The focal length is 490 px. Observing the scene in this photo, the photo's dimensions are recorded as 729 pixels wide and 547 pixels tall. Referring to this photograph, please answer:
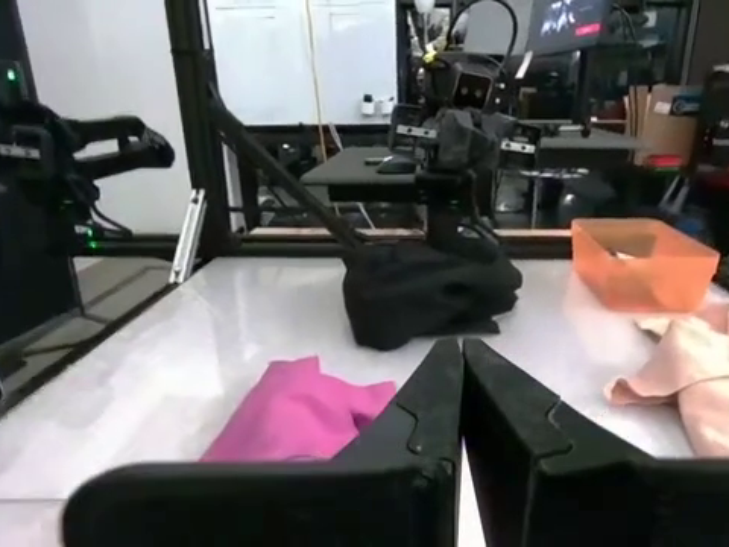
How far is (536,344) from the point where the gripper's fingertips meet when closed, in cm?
41.3

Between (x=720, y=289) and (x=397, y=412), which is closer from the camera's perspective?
(x=397, y=412)

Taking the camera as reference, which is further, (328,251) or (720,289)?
(328,251)

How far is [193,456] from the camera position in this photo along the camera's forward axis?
0.363 meters

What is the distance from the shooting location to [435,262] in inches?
19.63

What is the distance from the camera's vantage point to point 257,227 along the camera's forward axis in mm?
877

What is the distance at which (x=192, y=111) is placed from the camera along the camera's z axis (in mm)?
737

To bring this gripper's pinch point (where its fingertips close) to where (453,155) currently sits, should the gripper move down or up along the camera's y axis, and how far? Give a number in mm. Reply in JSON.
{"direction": "up", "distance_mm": 150}

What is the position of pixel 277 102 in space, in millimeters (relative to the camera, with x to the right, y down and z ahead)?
(-549, -1096, 3238)

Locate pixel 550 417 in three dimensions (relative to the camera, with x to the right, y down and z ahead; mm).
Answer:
(26, 20, 67)

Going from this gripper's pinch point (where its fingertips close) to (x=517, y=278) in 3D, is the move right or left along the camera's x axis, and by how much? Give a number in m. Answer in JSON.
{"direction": "right", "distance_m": 0.141}

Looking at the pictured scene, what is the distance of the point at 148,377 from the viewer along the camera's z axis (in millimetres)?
470

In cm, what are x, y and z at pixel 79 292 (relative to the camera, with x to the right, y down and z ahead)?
(-153.7, 10.4, 284.8)

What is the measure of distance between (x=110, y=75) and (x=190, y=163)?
2254 mm

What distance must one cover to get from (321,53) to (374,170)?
221.9cm

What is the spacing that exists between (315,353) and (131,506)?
46.3 cm

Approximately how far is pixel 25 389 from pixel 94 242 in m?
0.457

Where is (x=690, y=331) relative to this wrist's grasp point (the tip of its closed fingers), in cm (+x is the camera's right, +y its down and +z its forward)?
(24.9, 3.0, 27.5)

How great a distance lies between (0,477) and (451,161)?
1.535 ft

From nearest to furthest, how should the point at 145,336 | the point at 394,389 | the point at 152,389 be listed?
the point at 394,389, the point at 152,389, the point at 145,336

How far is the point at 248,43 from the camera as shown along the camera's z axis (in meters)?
3.103

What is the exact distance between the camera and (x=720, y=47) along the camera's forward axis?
79.68 inches

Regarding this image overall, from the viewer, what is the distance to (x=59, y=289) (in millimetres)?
2708

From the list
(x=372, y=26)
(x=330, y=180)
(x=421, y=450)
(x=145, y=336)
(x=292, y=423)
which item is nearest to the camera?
(x=421, y=450)

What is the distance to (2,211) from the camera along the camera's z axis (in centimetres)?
66.8

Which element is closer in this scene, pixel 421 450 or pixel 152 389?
pixel 421 450

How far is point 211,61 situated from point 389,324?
1.625ft
